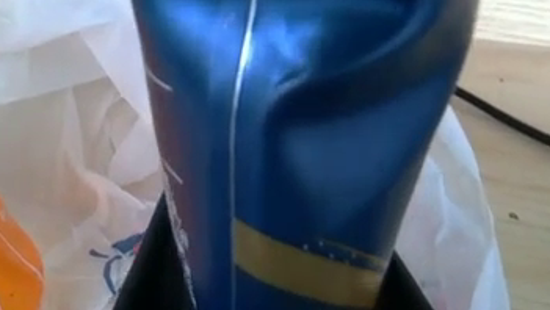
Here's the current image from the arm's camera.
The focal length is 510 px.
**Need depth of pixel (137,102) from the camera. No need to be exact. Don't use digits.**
twenty-one centimetres

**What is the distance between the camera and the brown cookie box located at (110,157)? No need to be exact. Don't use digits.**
not in the image

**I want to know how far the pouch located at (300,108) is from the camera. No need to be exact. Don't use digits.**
five centimetres

